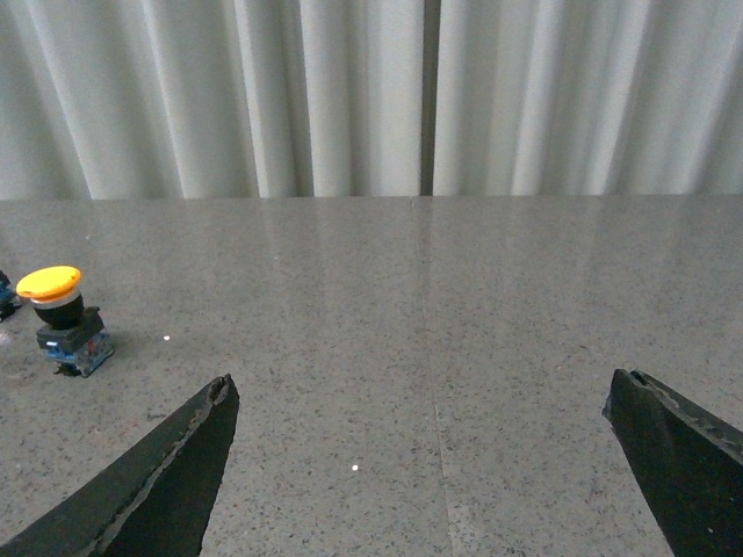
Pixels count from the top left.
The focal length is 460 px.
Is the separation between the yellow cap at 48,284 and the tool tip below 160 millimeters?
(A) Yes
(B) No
(B) No

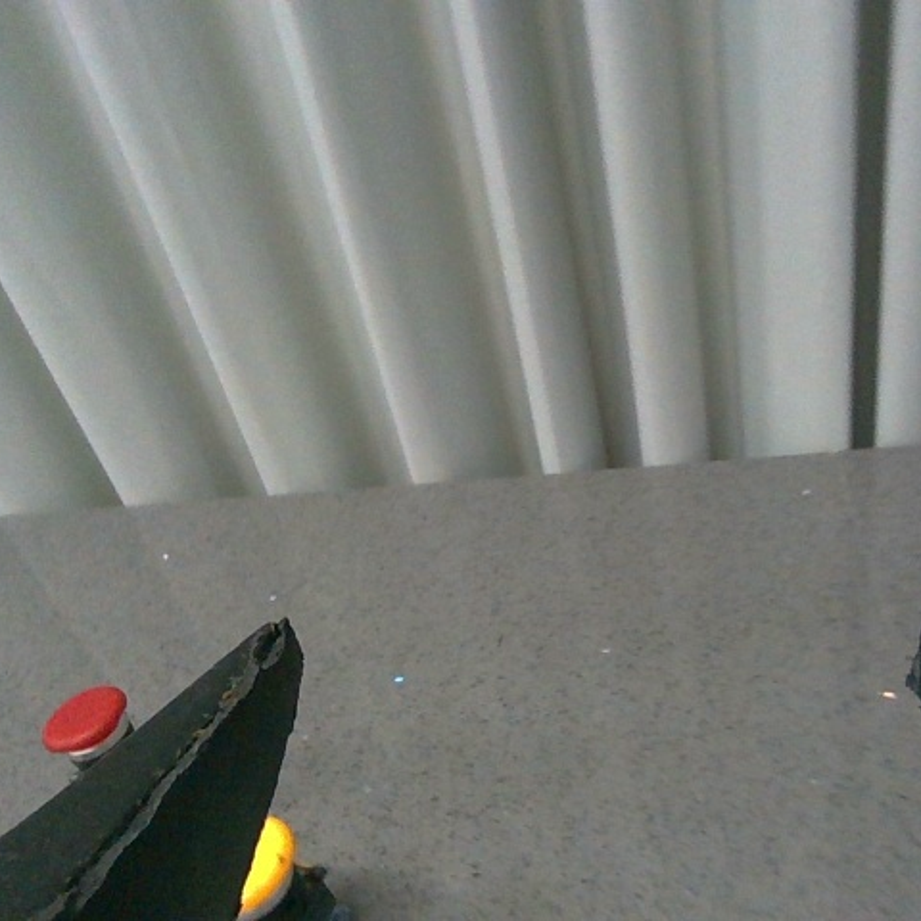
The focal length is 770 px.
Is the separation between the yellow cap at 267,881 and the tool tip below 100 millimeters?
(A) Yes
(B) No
(B) No

